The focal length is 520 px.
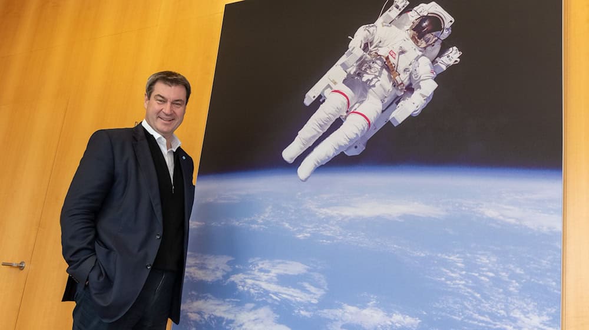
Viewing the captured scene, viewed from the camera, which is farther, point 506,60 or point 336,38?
point 336,38

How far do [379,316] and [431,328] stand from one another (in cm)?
21

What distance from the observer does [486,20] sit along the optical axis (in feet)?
7.04

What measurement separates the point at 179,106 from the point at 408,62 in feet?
3.29

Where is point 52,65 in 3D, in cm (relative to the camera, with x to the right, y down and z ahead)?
(-162, -66, 345)

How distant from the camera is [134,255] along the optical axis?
5.61ft

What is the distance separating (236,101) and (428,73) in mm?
994

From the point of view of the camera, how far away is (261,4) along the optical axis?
9.18 ft

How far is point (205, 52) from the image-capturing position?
290 cm

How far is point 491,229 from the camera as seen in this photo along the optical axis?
1.89 m

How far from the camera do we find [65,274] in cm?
289

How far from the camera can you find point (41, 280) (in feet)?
9.68

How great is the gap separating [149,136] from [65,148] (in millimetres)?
1470

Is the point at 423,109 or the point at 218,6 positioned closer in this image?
the point at 423,109

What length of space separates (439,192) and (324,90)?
2.44 feet

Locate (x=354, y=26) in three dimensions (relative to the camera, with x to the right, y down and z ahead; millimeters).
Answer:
(287, -661, 2461)

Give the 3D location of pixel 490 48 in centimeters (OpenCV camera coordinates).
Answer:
(80, -47, 210)

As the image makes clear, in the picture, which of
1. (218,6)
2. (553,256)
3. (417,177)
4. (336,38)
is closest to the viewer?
(553,256)

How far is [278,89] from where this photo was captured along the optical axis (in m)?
2.57

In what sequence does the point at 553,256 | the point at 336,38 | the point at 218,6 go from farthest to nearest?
1. the point at 218,6
2. the point at 336,38
3. the point at 553,256

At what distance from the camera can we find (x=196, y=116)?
2789mm

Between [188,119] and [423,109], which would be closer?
[423,109]

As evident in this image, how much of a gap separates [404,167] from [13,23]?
10.6ft
